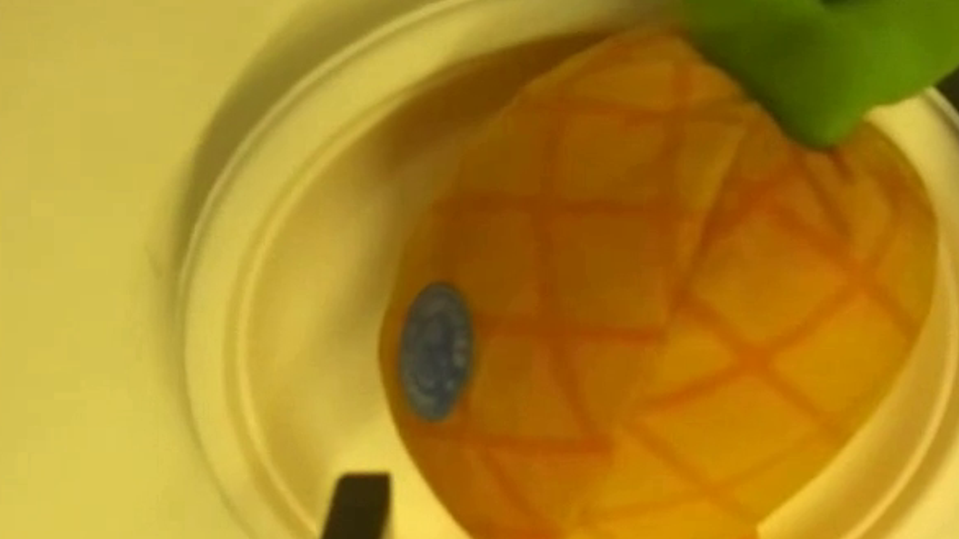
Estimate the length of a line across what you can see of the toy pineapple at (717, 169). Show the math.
Actual span ≈ 6.8 cm
Edge pixels: (550, 72), (932, 295)
Span in the image = √((932 − 550)² + (295 − 72)²) = 442 px
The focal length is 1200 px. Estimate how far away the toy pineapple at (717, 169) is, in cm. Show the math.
Distance from the camera = focal length × actual span / span in the image = 1200 × 6.8 / 442 = 18.5 cm
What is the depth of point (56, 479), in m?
0.293
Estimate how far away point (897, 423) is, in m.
0.275
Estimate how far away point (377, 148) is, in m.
0.237
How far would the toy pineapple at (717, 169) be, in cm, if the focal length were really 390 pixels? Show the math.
Distance from the camera = focal length × actual span / span in the image = 390 × 6.8 / 442 = 6.0 cm
